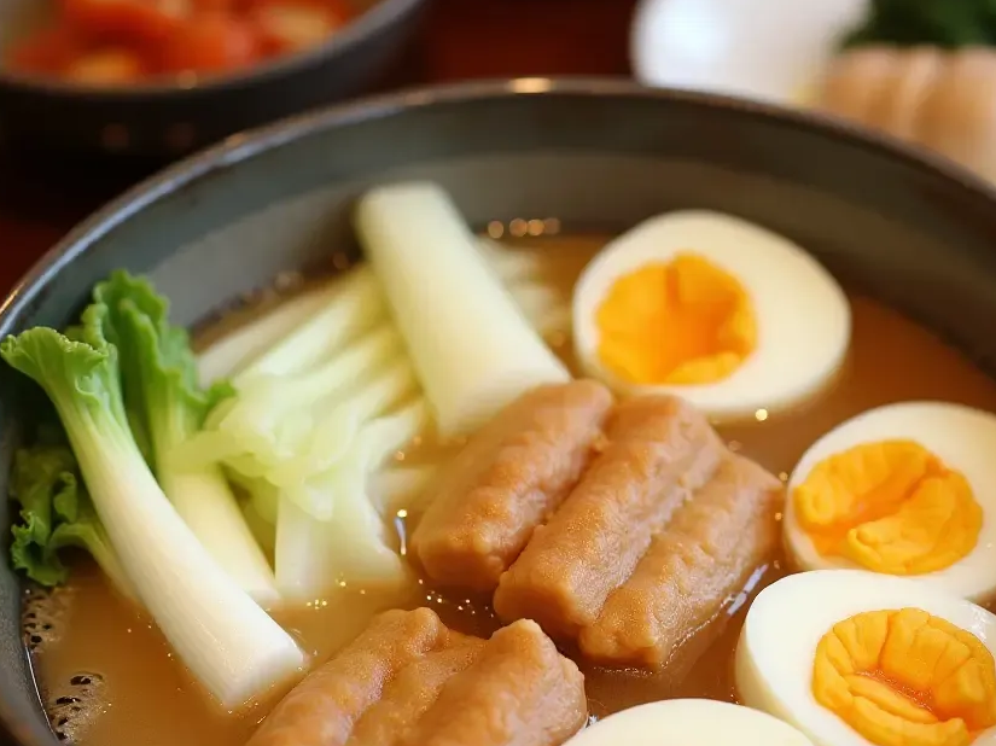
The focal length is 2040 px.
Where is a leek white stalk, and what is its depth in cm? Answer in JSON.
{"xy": [152, 520], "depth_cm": 36.3}
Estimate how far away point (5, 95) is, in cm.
45.5
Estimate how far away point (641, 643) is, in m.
0.346
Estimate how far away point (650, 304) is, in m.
0.418
